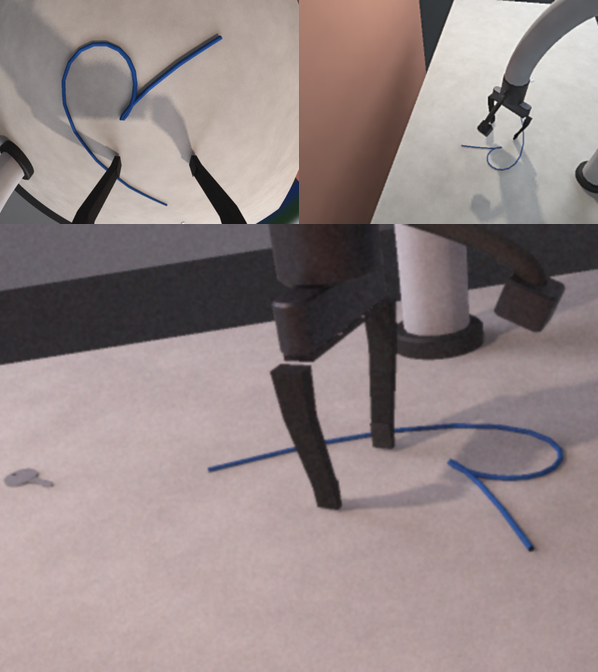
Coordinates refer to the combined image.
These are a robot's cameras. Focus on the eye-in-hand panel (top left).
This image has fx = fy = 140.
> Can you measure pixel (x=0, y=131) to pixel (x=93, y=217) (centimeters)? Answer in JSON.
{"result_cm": 25.6}
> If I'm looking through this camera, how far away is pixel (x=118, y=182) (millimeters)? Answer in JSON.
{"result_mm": 175}
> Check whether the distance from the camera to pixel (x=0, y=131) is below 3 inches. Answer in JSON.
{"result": false}
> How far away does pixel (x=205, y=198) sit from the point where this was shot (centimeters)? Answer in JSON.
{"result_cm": 20.1}
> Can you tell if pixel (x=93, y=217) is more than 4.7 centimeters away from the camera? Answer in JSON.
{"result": true}
